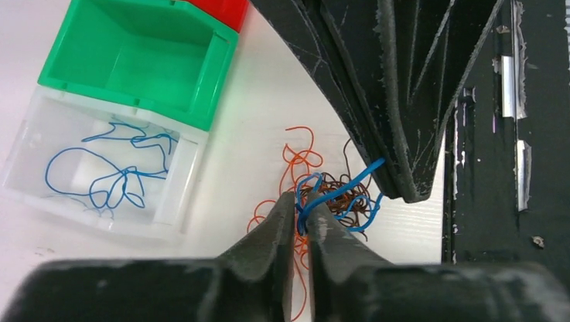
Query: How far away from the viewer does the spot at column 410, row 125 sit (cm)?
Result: about 9.5 centimeters
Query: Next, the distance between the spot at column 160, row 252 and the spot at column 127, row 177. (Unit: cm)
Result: about 9.9 centimeters
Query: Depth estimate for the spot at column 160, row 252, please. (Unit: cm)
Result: about 38.8 centimeters
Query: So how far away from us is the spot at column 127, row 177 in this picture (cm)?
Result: about 41.0 centimeters
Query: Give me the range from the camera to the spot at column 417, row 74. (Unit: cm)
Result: about 9.0 centimeters
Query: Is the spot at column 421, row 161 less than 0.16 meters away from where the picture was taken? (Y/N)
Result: Y
